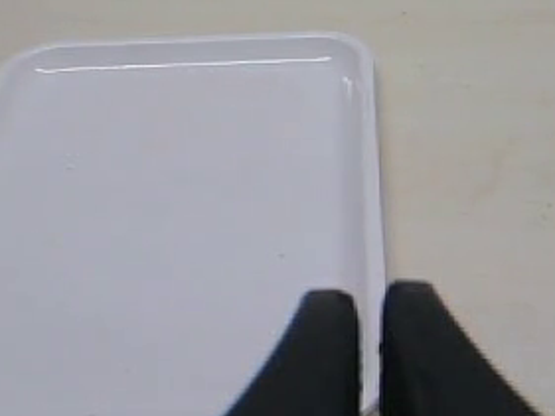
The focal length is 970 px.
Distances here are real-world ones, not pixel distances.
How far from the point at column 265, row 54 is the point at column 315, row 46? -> About 2.8 cm apart.
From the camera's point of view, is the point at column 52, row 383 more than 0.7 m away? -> Nope.
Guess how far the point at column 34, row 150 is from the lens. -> The point at column 34, row 150 sits about 48.3 cm away.
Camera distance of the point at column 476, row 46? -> Roughly 53.7 cm.
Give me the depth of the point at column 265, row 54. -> Roughly 53.5 cm.
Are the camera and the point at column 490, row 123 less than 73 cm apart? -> Yep.
